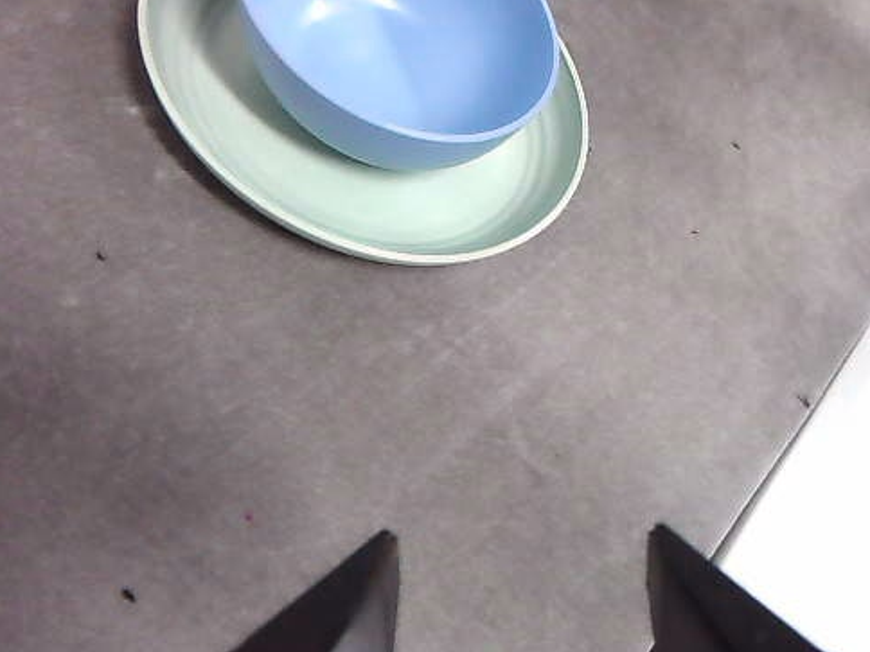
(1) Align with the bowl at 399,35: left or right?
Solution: left
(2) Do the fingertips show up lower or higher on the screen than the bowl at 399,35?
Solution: lower
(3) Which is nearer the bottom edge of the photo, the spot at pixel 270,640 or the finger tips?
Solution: the spot at pixel 270,640
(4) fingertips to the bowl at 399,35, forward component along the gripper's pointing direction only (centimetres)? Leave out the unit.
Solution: 32.3
